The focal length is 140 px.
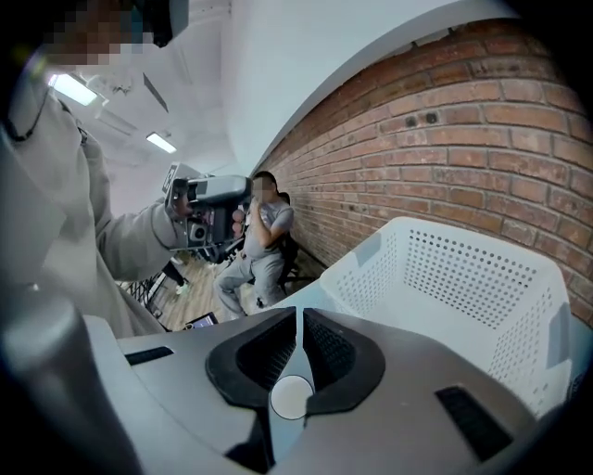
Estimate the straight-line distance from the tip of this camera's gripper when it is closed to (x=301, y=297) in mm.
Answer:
373

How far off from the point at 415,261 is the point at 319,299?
0.29m

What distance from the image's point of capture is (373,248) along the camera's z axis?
0.25m

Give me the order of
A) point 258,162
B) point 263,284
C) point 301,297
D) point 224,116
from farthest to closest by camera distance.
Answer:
1. point 224,116
2. point 258,162
3. point 263,284
4. point 301,297

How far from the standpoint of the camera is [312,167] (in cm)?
93.2

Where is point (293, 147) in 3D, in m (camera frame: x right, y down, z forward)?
(-0.030, -0.724, 1.027)

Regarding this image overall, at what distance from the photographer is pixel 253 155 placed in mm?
1654

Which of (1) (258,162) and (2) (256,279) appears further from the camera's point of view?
(1) (258,162)

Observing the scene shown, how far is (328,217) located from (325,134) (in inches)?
23.02

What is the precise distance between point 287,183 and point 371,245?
4.715 ft

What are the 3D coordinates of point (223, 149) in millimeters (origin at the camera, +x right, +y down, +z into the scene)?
(-1995, -2376, 3204)

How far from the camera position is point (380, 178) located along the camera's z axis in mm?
518

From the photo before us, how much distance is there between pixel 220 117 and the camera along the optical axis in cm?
234.6

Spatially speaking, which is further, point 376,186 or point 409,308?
point 376,186

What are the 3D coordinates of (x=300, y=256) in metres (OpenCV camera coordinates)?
(0.055, 0.286, 2.020)

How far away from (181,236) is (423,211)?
69.5 centimetres

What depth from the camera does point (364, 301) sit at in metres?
0.27

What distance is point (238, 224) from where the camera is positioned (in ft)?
0.68

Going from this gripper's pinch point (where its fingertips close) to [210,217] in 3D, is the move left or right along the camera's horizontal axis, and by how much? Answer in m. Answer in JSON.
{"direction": "left", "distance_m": 0.136}

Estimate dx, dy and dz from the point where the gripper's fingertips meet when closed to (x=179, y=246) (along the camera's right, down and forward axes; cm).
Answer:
(-19.8, -3.7, 9.5)

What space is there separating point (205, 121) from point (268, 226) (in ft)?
10.59

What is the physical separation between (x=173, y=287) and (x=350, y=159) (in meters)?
3.69

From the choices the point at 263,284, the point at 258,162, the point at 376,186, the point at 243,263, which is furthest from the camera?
the point at 258,162

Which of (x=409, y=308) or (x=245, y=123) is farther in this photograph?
(x=245, y=123)

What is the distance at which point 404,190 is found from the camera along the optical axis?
44.3cm

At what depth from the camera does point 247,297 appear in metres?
1.59

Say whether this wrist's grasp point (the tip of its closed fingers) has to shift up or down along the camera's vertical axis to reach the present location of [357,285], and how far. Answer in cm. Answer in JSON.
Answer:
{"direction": "down", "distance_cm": 3.9}
